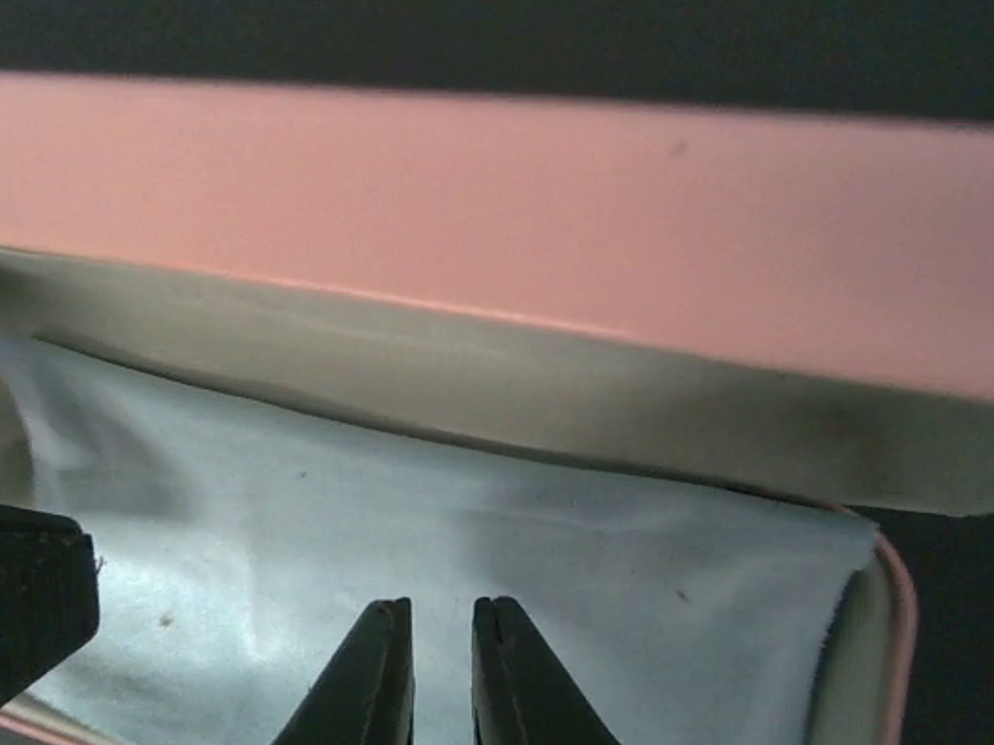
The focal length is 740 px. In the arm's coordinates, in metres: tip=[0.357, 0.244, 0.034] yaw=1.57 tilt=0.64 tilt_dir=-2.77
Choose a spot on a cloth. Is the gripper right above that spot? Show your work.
Cloth: pixel (248, 521)
Spot straight below the gripper: (478, 609)
Gap right in the picture ≈ -0.041 m
Gap up in the picture ≈ 0.014 m
Picture right, in the arm's axes = (cos(yaw), sin(yaw)) = (cos(1.57), sin(1.57)) = (0.001, 1.000)
Picture up, in the arm's axes = (-sin(yaw), cos(yaw)) = (-1.000, 0.001)
Move = gap right × picture right + gap up × picture up = -0.041 × (0.001, 1.000) + 0.014 × (-1.000, 0.001) = (-0.014, -0.041) m
Target = tip + move = (0.357, 0.244) + (-0.014, -0.041) = (0.343, 0.203) m
Distance to move = √((-0.014)² + (-0.041)²) = 0.043 m
Lined up (within 0.02 m)? 0.043 ≥ 0.02, so no
